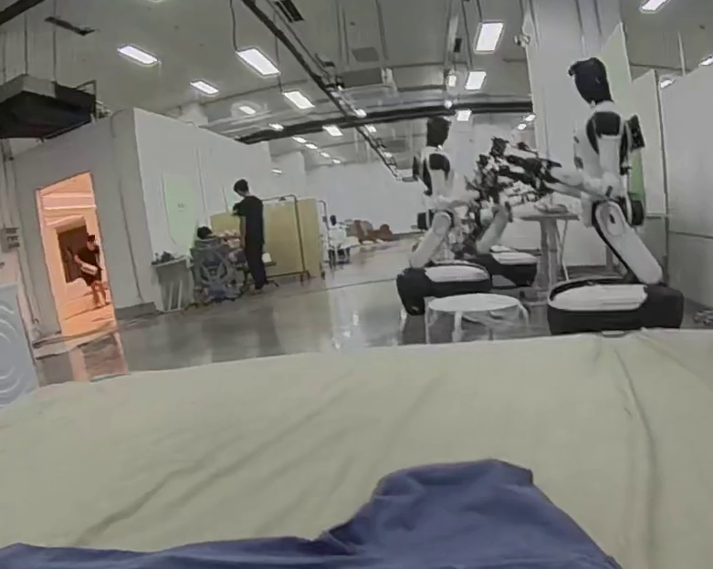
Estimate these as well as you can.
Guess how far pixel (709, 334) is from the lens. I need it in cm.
Roughly 98.2 centimetres from the viewpoint.
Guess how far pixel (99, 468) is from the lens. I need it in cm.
Roughly 63.4 centimetres from the viewpoint.
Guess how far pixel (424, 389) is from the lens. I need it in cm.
Roughly 79.1 centimetres from the viewpoint.
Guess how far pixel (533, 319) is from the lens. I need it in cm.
Roughly 358.0 centimetres from the viewpoint.
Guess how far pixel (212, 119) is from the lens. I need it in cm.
Roughly 855.2 centimetres from the viewpoint.
